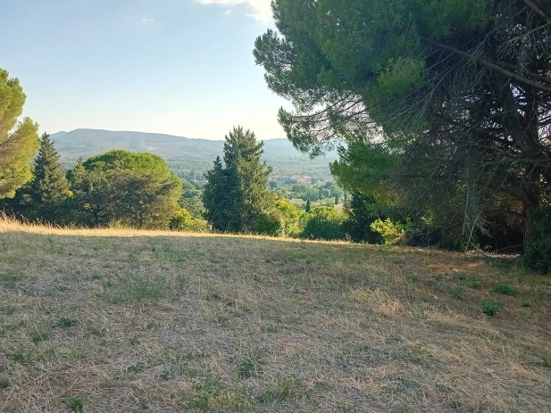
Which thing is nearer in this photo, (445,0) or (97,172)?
(445,0)

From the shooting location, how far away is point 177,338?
3.83 metres

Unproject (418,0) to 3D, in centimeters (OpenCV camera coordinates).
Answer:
(196, -283, 547)

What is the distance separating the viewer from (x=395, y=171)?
22.8 ft

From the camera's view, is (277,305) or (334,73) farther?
(334,73)

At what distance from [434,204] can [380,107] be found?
7.65ft

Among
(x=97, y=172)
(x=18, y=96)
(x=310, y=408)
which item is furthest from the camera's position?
(x=97, y=172)

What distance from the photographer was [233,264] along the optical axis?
24.4ft

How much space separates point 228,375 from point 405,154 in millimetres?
4890

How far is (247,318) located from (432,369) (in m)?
2.04

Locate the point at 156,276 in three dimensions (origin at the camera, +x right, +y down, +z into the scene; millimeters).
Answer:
(-1846, 1083, 6129)

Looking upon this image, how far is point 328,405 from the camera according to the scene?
8.93ft

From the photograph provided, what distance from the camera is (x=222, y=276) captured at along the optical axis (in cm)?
640

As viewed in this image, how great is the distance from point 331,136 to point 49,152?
2731 cm

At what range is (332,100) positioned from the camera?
682 cm

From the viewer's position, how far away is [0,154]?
1544 cm

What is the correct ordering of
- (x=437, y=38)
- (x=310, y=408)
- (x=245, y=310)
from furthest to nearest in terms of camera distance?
(x=437, y=38)
(x=245, y=310)
(x=310, y=408)

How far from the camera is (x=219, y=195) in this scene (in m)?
30.2

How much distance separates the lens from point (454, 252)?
417 inches

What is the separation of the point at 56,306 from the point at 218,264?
322cm

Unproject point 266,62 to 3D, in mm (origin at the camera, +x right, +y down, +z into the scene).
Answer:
(-173, -2759, 7613)

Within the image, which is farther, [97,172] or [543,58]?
[97,172]

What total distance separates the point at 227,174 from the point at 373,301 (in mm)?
25847
